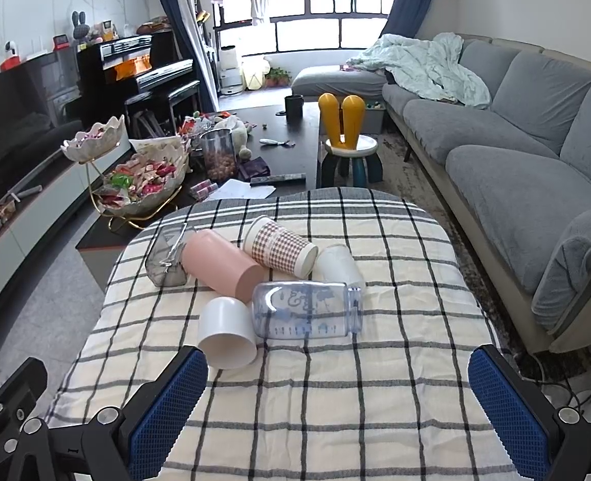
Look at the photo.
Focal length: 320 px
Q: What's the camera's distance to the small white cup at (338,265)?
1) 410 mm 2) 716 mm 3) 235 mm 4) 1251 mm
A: 1
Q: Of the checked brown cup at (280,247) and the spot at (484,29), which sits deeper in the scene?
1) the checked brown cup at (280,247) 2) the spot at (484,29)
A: 2
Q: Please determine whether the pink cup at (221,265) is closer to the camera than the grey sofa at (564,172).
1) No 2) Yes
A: 2
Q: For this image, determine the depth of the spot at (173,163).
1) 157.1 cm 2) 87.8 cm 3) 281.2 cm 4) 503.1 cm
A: 2
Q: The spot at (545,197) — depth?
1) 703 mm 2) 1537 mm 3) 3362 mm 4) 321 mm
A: 1
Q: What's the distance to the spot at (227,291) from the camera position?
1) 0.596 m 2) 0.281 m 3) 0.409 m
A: 3
